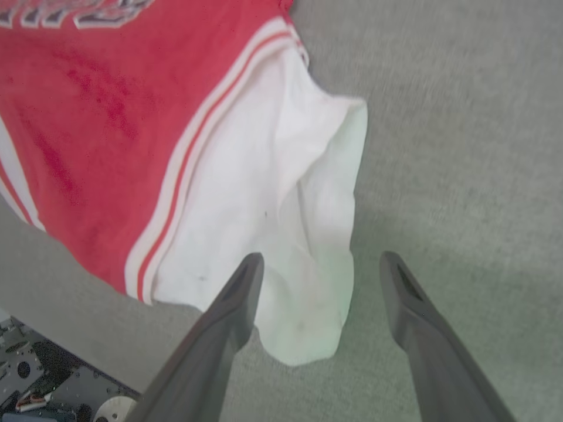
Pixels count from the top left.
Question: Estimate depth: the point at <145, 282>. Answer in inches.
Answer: 6.0 inches

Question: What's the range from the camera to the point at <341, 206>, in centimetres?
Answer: 12.6 centimetres

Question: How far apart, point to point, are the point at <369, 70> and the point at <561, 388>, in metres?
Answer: 0.161 metres

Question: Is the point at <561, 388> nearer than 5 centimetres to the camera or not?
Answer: nope

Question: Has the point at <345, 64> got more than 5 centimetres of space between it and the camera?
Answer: yep

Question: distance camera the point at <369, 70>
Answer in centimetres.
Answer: 12.8 centimetres

